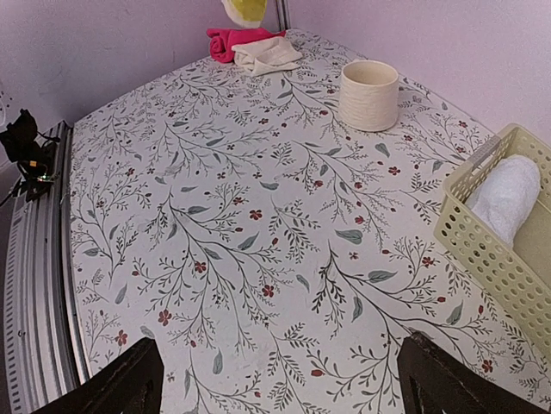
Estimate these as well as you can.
[request] The cup is fixed in place. Closer to the camera or farther from it: which way does the towel at (502, 202) have to go to reach it?
[A] closer
[B] farther
[reply] [B] farther
[request] In terms of the image's left and right, which way does the basket at (515, 275) go to reach the cup?
[A] right
[B] left
[reply] [B] left
[request] On the image's horizontal axis, does the cup fall left or right of the towel at (502, 202)?
[A] right
[B] left
[reply] [B] left
[request] What depth direction, closer to the camera or farther from it, takes the cup to the basket at (515, 275)?
[A] closer
[B] farther
[reply] [A] closer
[request] For reaching the cup, does the towel at (502, 202) go up or down in the picture?
[A] up
[B] down
[reply] [A] up
